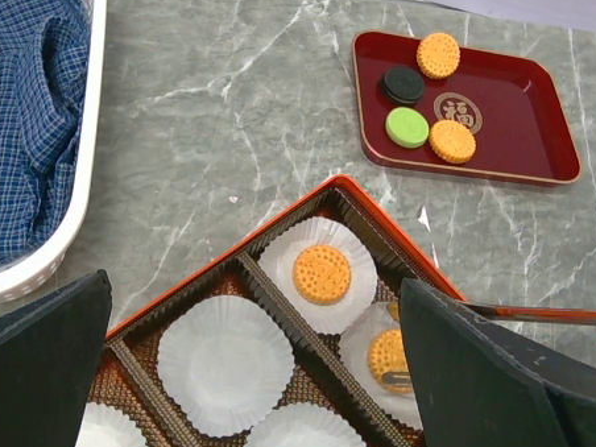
Would a sideways shift to the camera's left take the gripper away from or toward the green cookie located at (408, 127)?
=> Away from
Quick one, camera's view: which side of the black cookie located at (404, 85) is closer to the gripper, right or left?
=> Left
